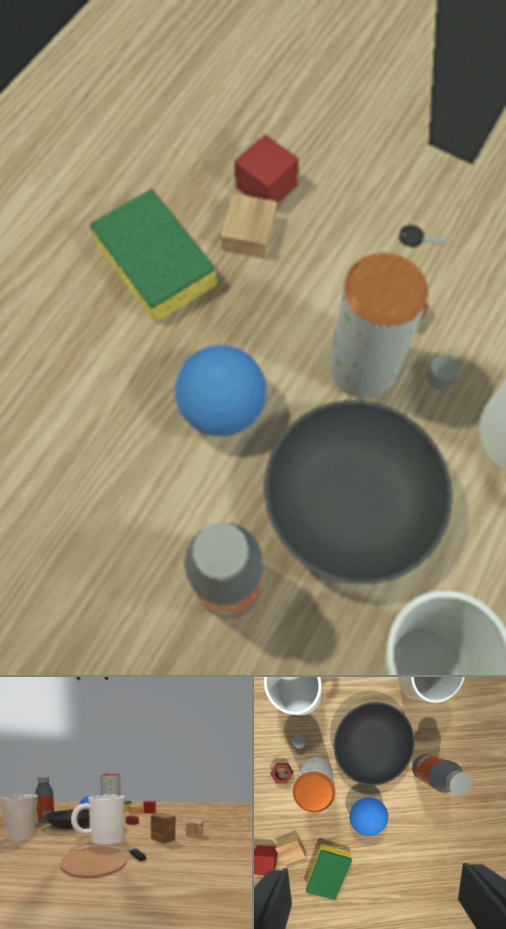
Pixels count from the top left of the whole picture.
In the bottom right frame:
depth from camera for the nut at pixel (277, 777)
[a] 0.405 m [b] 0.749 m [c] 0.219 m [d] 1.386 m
a
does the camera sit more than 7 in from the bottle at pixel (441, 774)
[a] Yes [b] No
a
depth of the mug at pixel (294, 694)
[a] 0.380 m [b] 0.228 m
a
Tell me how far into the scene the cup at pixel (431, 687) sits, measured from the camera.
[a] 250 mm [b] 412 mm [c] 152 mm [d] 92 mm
b
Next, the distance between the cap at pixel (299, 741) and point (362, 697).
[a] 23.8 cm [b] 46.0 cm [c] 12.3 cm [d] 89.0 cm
c
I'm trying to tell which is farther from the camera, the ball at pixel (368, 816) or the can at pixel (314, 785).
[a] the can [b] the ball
b
